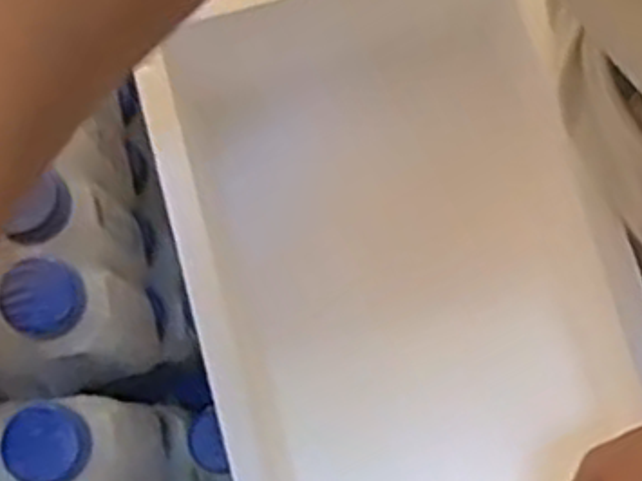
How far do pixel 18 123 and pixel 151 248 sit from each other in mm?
292

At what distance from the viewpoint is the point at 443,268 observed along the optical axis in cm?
69.3

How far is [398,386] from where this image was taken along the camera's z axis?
2.271 feet

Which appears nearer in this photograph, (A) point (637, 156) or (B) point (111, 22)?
(B) point (111, 22)

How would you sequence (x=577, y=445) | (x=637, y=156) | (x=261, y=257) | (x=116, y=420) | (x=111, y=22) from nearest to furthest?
(x=111, y=22), (x=637, y=156), (x=116, y=420), (x=577, y=445), (x=261, y=257)

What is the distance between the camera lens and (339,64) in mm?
665

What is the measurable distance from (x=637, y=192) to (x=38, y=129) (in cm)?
26.3

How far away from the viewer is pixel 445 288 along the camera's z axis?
0.693 meters

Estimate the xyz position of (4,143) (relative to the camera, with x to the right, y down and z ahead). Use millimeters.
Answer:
(-115, -35, 411)

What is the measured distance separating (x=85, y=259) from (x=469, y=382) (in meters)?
0.247

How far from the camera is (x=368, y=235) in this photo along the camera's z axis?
27.34 inches

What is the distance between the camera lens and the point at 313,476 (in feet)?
2.228

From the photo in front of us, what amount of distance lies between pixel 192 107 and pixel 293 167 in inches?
2.83

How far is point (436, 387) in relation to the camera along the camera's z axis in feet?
2.255

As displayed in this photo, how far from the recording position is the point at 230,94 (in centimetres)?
66.2

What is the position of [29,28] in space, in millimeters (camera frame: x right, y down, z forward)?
(-101, -74, 393)

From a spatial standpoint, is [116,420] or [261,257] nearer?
[116,420]

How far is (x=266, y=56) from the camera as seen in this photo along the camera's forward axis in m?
0.656

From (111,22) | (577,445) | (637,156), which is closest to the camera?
(111,22)

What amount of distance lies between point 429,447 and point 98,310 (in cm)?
23.5

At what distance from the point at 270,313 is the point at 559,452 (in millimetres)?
201

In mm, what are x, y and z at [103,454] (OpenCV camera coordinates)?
(-107, 106, 547)

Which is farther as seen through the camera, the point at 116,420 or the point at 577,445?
the point at 577,445
